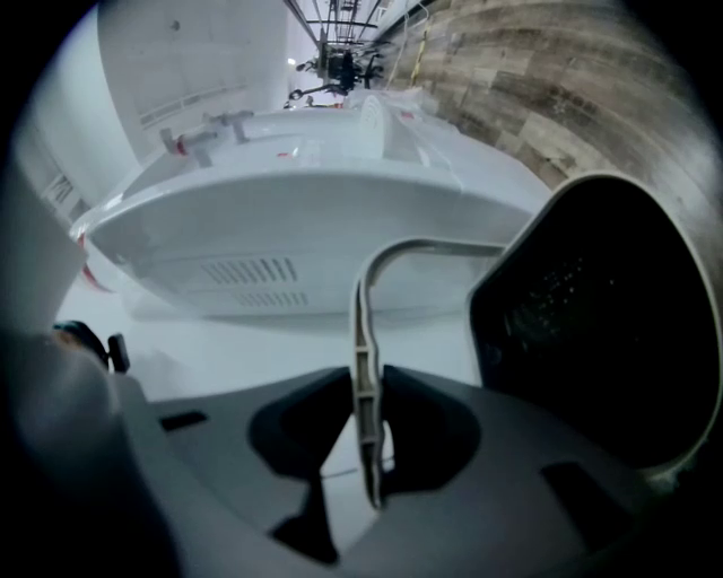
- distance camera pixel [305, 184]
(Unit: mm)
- 100 mm.
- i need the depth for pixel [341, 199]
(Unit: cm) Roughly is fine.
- 11 cm.
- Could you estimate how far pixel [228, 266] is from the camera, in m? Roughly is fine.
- 0.16 m.
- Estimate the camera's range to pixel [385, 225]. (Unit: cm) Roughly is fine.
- 14 cm.
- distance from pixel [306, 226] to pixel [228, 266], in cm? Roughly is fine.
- 11 cm.
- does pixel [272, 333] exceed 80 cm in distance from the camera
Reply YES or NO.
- NO.
